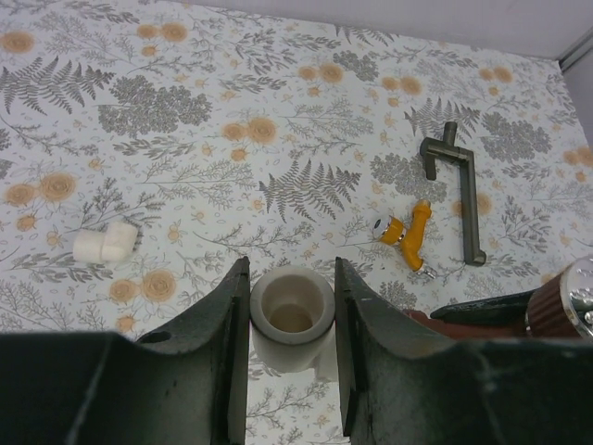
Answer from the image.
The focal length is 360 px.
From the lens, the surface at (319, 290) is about 146 mm away.
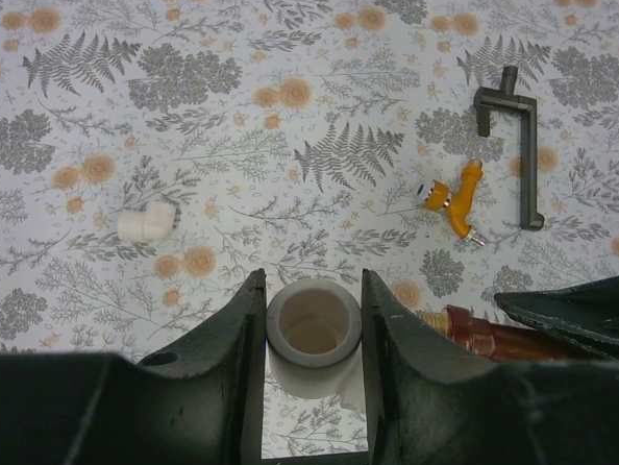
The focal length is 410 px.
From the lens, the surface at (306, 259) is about 520 mm away.
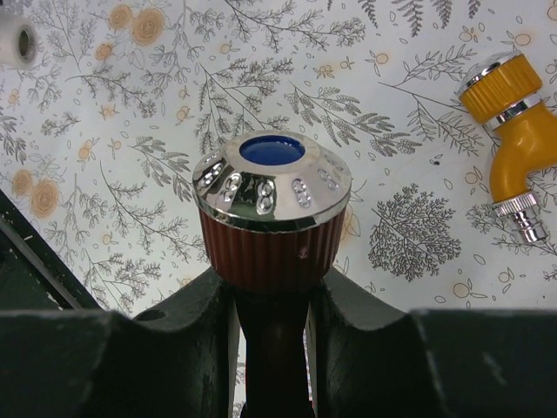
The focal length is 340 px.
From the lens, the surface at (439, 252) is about 219 mm away.
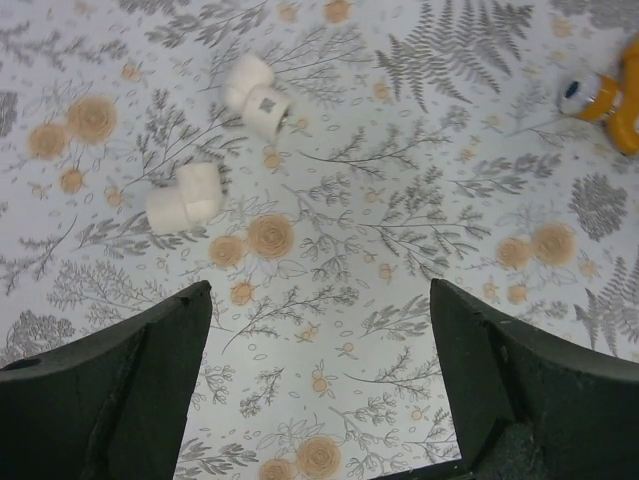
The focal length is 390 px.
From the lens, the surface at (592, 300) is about 367 mm away.
